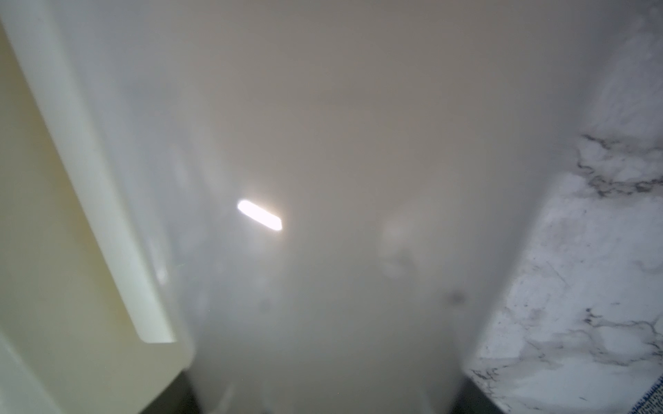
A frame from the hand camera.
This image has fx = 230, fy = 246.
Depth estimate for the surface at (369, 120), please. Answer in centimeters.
11.2 cm
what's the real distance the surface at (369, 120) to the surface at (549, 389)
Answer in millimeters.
251 mm
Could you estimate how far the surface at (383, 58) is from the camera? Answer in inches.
4.0 in
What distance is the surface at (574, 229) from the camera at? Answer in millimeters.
135 mm
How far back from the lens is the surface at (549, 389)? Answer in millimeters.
188 mm
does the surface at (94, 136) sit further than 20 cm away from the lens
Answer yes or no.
no
